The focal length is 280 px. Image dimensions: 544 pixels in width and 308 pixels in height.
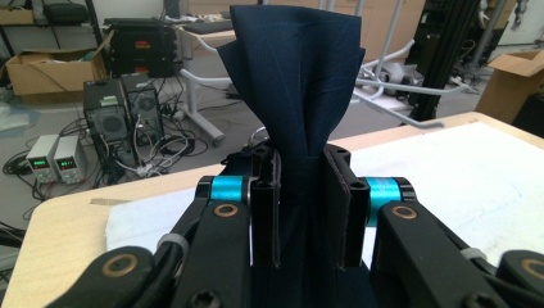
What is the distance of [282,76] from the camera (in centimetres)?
8.0

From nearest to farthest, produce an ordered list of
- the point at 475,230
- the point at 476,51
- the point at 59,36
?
1. the point at 475,230
2. the point at 59,36
3. the point at 476,51

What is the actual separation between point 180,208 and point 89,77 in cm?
207.6

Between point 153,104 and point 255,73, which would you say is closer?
point 255,73

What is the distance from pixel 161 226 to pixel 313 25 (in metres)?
0.33

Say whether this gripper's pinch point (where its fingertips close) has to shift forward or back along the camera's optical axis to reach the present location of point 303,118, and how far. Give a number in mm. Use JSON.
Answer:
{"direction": "back", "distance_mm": 30}

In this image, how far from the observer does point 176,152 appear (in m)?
1.64

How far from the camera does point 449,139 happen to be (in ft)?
1.91

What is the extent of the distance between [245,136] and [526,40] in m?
4.12

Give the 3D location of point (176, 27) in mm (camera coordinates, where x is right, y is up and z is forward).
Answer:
(-471, 622, 1361)

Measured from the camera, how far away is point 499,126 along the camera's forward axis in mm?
692

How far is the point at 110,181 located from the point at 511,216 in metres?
1.48

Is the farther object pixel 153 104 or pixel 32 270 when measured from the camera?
pixel 153 104

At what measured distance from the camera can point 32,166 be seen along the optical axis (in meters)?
1.27

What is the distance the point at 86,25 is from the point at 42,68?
65.8cm

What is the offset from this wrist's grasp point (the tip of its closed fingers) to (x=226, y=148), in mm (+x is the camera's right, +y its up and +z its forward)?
(-293, 44, 1613)

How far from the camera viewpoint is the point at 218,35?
1318 mm

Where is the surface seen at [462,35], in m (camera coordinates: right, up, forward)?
(0.903, 0.564, 1.310)

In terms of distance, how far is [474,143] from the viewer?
0.57 meters

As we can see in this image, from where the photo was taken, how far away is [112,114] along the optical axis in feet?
4.21

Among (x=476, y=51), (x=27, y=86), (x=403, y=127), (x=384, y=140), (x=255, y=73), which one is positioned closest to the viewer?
(x=255, y=73)

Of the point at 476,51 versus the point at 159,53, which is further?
the point at 476,51

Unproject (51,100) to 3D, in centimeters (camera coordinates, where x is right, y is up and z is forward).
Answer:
(-158.4, 38.4, 198.5)

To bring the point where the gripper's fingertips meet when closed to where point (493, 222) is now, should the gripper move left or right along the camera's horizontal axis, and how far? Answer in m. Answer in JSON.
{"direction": "right", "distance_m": 0.298}

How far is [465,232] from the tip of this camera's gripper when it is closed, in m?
0.36

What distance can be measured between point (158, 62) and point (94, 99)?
1.36 m

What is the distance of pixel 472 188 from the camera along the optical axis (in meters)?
0.45
